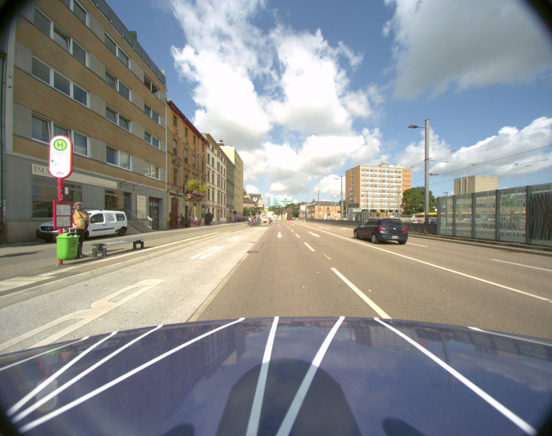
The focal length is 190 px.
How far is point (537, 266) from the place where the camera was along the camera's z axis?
669 centimetres

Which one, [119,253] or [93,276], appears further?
[119,253]

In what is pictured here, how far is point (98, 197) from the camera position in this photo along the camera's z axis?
1413 centimetres

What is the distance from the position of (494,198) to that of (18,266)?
19.9 meters

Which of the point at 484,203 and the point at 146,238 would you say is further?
the point at 146,238

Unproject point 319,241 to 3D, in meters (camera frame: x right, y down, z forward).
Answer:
(2.89, 1.47, 13.19)

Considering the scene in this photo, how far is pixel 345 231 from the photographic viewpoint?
22513 millimetres

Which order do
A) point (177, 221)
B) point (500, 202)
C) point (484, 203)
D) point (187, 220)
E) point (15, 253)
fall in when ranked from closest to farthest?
1. point (15, 253)
2. point (500, 202)
3. point (484, 203)
4. point (177, 221)
5. point (187, 220)

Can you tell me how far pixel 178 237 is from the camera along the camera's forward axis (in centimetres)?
1480

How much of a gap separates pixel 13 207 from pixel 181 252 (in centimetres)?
904

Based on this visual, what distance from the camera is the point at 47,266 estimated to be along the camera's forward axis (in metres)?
6.17

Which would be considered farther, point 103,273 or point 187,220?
point 187,220

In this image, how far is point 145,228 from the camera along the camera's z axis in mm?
17258

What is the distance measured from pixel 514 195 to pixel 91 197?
24.7 meters

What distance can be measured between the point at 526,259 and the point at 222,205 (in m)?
45.2

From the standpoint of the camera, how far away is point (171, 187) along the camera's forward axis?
23528 mm

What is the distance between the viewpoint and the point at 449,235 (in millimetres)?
14350

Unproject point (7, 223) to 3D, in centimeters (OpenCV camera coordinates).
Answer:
(-1309, 18, 940)

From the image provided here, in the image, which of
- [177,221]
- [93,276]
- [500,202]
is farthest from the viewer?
[177,221]

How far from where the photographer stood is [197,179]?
104ft

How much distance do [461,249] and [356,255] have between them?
256 inches

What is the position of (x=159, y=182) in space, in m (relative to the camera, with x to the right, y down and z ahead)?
(-12.98, -4.16, 21.42)

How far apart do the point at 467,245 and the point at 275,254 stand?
11.1m
